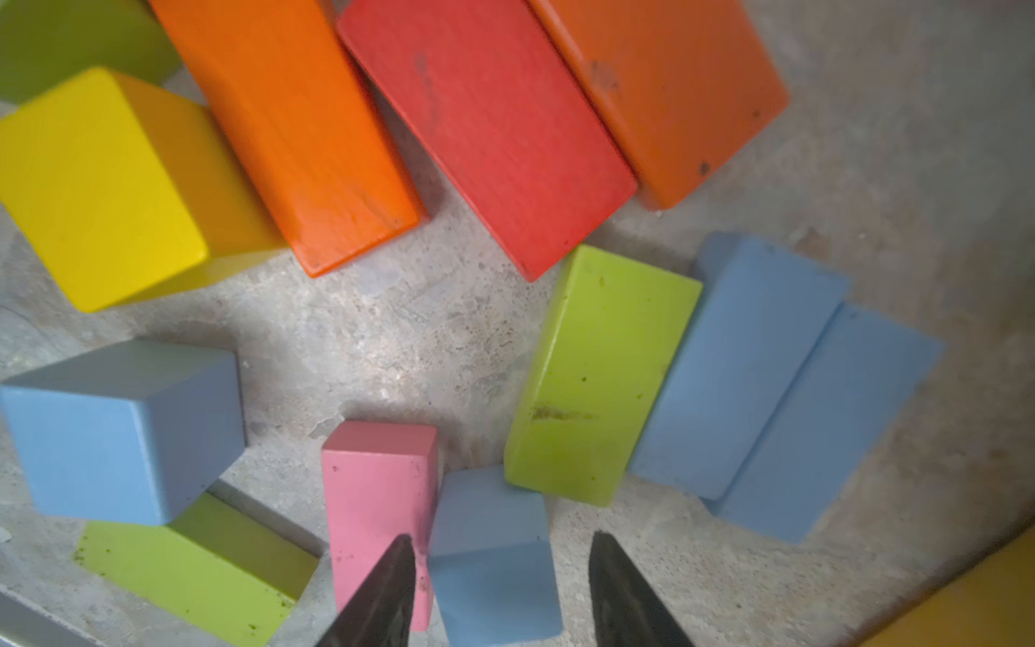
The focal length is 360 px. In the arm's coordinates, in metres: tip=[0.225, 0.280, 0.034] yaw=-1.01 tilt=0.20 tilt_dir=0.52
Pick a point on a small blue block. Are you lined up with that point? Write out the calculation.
Small blue block: at (492, 582)
Spot straight below the gripper: (505, 546)
Gap right in the image ~ -0.002 m
Gap up in the image ~ -0.002 m
Image right, in the arm's axes = (cos(yaw), sin(yaw)) = (cos(-1.01), sin(-1.01)) = (0.532, -0.847)
Image up, in the arm's axes = (-sin(yaw), cos(yaw)) = (0.847, 0.532)
Move = gap right * image right + gap up * image up = -0.002 * (0.532, -0.847) + (-0.002) * (0.847, 0.532) = (-0.003, 0.001) m
Target = tip + move = (0.225, 0.280) + (-0.003, 0.001) = (0.222, 0.281) m
Distance to move = sqrt((-0.003)**2 + 0.001**2) = 0.003 m
Lined up (within 0.02 m)? 0.003 < 0.02, so yes
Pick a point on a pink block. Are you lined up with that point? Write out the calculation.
Pink block: at (374, 493)
Spot straight below the gripper: (505, 546)
Gap right in the image ~ -0.035 m
Gap up in the image ~ 0.012 m
Image right, in the arm's axes = (cos(yaw), sin(yaw)) = (cos(-1.01), sin(-1.01)) = (0.532, -0.847)
Image up, in the arm's axes = (-sin(yaw), cos(yaw)) = (0.847, 0.532)
Move = gap right * image right + gap up * image up = -0.035 * (0.532, -0.847) + 0.012 * (0.847, 0.532) = (-0.008, 0.036) m
Target = tip + move = (0.225, 0.280) + (-0.008, 0.036) = (0.217, 0.316) m
Distance to move = sqrt((-0.008)**2 + 0.036**2) = 0.037 m
Lined up (within 0.02 m)? 0.037 >= 0.02, so no
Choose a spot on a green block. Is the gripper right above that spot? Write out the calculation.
Green block: at (600, 370)
Spot straight below the gripper: (505, 546)
Gap right in the image ~ 0.023 m
Gap up in the image ~ 0.044 m
Image right, in the arm's axes = (cos(yaw), sin(yaw)) = (cos(-1.01), sin(-1.01)) = (0.532, -0.847)
Image up, in the arm's axes = (-sin(yaw), cos(yaw)) = (0.847, 0.532)
Move = gap right * image right + gap up * image up = 0.023 * (0.532, -0.847) + 0.044 * (0.847, 0.532) = (0.050, 0.004) m
Target = tip + move = (0.225, 0.280) + (0.050, 0.004) = (0.275, 0.284) m
Distance to move = sqrt(0.050**2 + 0.004**2) = 0.050 m
Lined up (within 0.02 m)? 0.050 >= 0.02, so no
